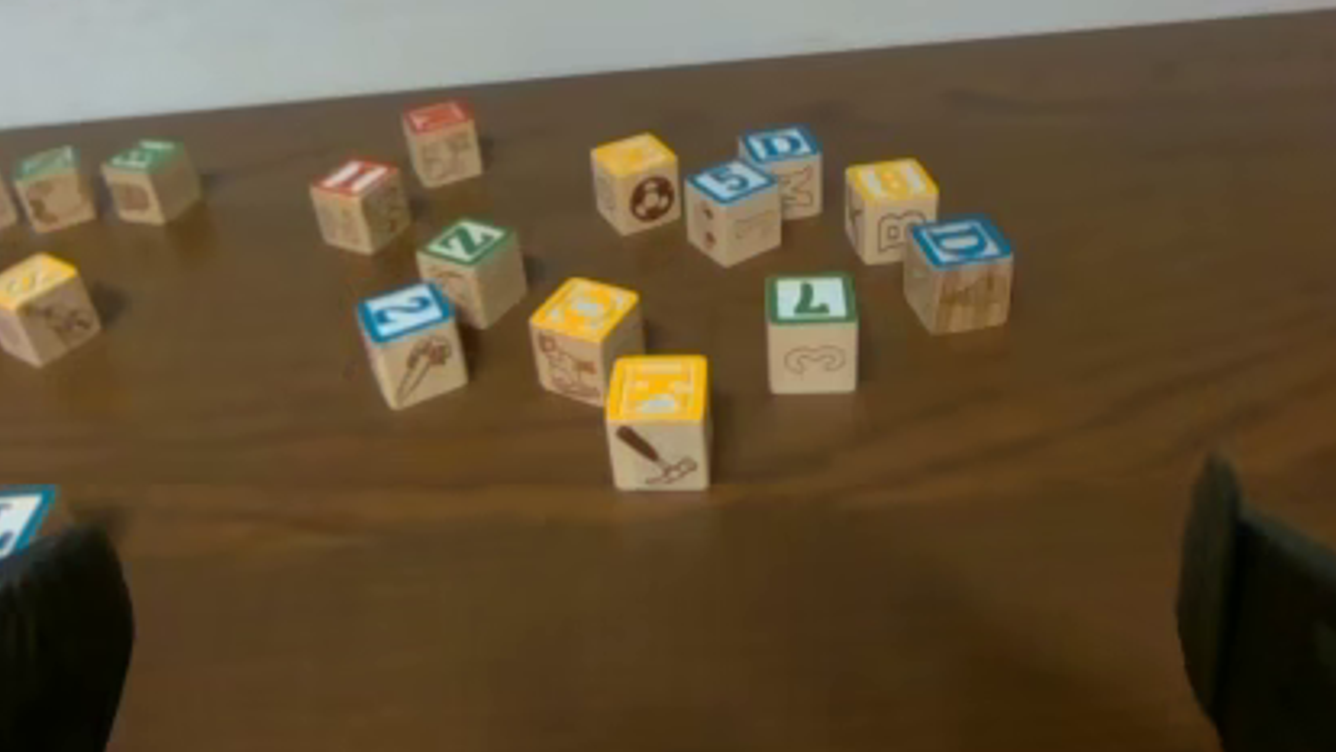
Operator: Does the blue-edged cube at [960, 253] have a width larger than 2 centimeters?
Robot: Yep.
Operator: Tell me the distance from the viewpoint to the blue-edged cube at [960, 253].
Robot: 0.376 meters.
